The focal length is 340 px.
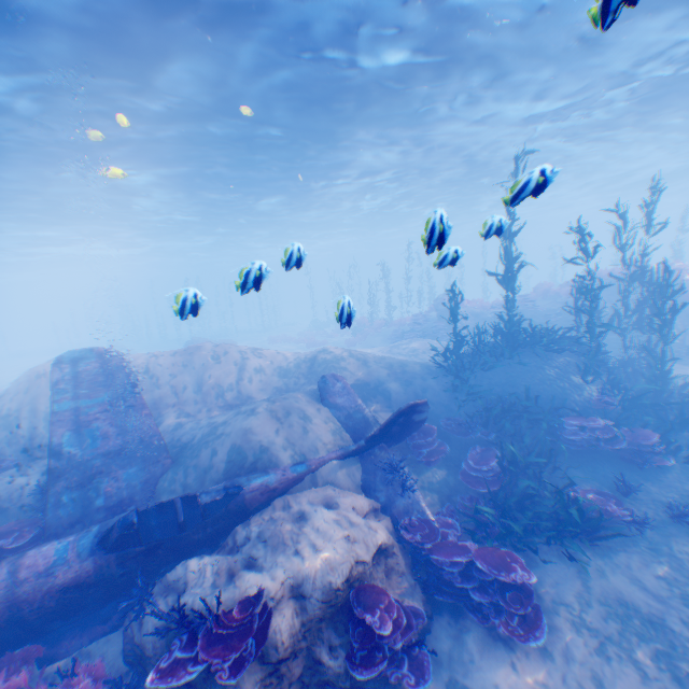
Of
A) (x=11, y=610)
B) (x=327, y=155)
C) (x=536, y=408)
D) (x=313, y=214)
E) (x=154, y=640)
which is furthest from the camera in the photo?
(x=313, y=214)

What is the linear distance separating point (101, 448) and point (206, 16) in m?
12.0

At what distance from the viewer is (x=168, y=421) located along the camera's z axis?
11016 millimetres

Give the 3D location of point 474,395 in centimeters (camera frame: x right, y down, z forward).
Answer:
(411, 162, 1091)

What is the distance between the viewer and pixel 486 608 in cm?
628

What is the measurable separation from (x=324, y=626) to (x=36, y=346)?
80.5 meters

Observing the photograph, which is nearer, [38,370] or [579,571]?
[579,571]

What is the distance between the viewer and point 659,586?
21.4ft

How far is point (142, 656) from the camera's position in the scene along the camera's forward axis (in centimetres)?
550

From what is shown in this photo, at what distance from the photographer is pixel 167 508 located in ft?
23.9

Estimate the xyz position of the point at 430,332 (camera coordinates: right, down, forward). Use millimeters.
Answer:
(5640, -816, 22703)

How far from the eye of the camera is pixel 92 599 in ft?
20.2

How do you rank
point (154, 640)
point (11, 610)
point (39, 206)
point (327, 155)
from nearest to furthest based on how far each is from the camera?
1. point (154, 640)
2. point (11, 610)
3. point (327, 155)
4. point (39, 206)

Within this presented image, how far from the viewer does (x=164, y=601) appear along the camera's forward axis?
5.72m

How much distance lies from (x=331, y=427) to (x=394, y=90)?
45.6 feet

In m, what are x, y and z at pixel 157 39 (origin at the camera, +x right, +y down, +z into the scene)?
(-5.50, -8.98, 10.14)

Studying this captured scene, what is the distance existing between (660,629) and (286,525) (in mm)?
6775

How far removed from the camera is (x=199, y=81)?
12.3 metres

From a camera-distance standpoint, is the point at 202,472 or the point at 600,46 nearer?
the point at 202,472

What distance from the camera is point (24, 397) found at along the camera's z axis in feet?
38.8

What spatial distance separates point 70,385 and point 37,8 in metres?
9.73

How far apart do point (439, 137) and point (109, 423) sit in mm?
20820

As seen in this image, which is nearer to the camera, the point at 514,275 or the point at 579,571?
the point at 579,571
